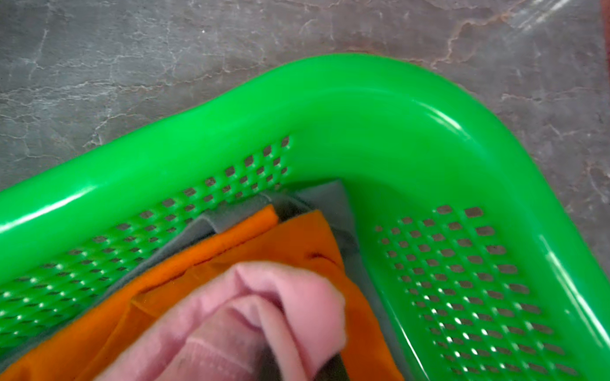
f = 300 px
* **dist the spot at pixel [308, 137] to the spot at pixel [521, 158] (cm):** 7.3
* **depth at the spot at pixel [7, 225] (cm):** 7.2
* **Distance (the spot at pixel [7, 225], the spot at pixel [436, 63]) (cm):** 24.6
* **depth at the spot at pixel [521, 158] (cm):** 10.1
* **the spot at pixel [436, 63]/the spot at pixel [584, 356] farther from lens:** spot at pixel [436, 63]
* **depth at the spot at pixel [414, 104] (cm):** 10.0
